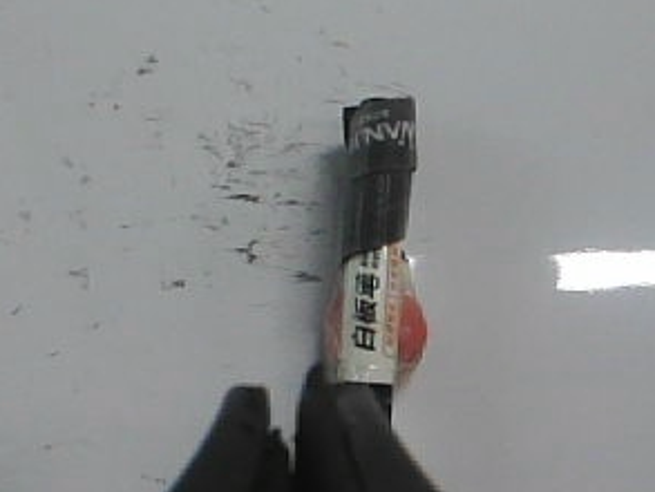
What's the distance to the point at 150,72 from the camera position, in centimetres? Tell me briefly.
The point at 150,72 sits 33.4 centimetres from the camera.
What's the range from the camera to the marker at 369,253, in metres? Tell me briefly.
In camera coordinates, the marker at 369,253 has a depth of 0.302 metres.
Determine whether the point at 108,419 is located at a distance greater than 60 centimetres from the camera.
no
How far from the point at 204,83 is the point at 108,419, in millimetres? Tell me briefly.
A string stretched from the point at 108,419 to the point at 204,83 would measure 105 millimetres.
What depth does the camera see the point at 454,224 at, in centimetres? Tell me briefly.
The camera is separated from the point at 454,224 by 33.1 centimetres.
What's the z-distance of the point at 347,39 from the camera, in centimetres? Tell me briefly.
The range from the camera to the point at 347,39 is 33.6 centimetres.
